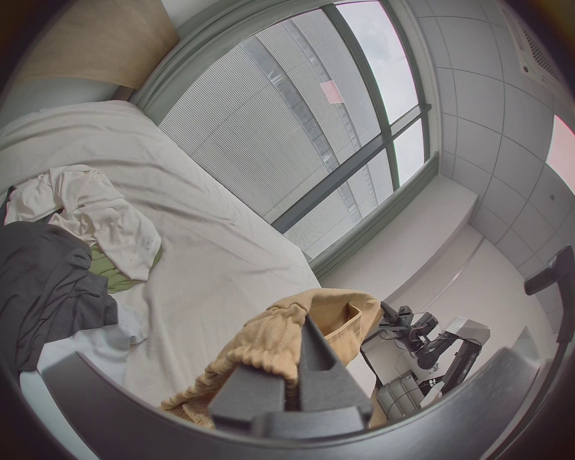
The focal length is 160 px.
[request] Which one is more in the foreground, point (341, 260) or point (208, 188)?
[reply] point (208, 188)
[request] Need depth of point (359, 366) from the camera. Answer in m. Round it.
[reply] 0.7
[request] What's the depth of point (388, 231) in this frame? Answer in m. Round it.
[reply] 2.0
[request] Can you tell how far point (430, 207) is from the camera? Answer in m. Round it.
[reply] 1.7
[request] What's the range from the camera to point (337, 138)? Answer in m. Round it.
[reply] 1.3
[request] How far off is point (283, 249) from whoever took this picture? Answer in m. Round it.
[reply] 1.2
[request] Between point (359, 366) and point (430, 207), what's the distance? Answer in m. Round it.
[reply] 2.2
